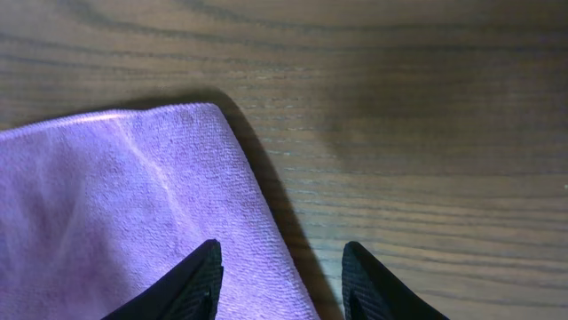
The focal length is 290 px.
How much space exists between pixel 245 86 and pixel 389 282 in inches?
5.51

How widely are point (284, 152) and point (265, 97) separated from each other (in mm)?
35

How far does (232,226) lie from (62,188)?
134mm

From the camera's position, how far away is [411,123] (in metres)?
0.158

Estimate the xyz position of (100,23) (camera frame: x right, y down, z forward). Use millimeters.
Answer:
(-124, -93, 196)

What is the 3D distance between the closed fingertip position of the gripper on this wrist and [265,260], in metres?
0.076

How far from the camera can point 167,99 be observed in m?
0.187

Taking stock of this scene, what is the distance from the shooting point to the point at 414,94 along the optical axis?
0.515 ft

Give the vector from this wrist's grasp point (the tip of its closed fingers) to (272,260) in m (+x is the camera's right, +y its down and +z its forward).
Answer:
(-0.005, 0.023, 0.070)

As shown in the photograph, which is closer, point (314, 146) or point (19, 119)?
point (314, 146)

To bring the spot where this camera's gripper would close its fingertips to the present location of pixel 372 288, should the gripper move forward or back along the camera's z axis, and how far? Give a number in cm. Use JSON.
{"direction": "back", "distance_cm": 3.0}

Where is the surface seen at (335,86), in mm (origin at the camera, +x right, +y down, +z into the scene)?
(31, -41, 165)

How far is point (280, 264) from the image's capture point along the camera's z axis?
16.4 centimetres

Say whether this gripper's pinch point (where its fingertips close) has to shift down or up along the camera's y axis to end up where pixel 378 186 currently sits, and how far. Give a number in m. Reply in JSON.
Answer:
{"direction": "up", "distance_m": 0.019}

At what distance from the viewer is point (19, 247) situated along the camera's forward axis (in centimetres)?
21.3

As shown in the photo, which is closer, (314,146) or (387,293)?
(387,293)

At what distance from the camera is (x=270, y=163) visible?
174 mm

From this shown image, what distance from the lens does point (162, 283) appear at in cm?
6.6

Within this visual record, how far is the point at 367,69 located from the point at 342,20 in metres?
0.032

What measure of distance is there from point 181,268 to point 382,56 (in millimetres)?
147

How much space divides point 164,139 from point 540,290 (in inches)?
8.73

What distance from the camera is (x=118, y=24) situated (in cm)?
19.3

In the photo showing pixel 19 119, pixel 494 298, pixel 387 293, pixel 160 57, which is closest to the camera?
pixel 387 293

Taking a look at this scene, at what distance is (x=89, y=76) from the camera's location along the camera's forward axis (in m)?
0.198

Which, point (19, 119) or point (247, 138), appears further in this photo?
point (19, 119)

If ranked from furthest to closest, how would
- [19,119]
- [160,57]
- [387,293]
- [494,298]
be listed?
[19,119] → [160,57] → [494,298] → [387,293]

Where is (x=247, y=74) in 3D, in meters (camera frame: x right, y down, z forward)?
(-0.021, -0.051, 0.176)
